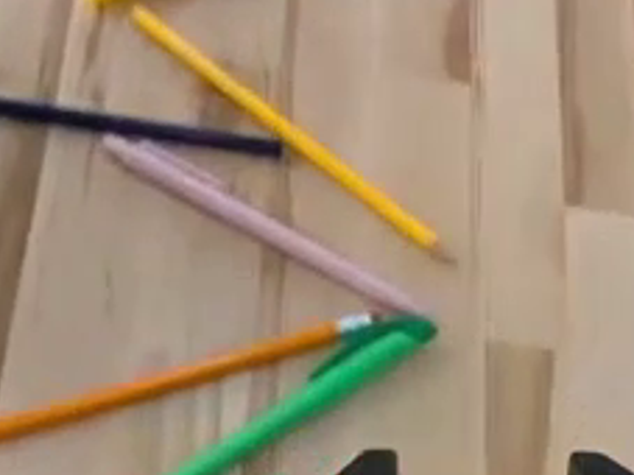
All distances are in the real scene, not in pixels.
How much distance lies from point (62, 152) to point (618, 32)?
27.6cm

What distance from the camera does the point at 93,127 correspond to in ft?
1.273

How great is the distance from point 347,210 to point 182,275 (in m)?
0.075

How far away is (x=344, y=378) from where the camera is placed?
1.140 ft

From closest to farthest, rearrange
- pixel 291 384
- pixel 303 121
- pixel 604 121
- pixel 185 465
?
pixel 185 465 < pixel 291 384 < pixel 303 121 < pixel 604 121

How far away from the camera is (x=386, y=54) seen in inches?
16.93

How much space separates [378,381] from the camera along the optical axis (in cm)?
36.0

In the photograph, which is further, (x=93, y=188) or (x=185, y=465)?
(x=93, y=188)

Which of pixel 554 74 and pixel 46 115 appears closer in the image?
pixel 46 115

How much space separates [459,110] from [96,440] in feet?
0.711

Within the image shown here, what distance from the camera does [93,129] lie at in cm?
38.8

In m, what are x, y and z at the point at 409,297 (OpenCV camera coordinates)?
(0.039, 0.026, 0.378)

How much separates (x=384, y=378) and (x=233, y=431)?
0.064 meters

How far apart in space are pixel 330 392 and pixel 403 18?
19.2 cm

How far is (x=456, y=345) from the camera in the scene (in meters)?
0.372

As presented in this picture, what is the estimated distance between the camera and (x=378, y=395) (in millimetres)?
358

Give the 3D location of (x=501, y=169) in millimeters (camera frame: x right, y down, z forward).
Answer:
(85, -31, 413)

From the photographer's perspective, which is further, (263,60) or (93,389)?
(263,60)

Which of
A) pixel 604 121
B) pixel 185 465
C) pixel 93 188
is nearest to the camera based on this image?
pixel 185 465

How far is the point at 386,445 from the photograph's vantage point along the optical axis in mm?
349

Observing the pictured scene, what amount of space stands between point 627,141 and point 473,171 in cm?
8.4

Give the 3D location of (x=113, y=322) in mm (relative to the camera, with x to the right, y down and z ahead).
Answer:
(-77, 33, 354)

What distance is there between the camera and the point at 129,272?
0.364m
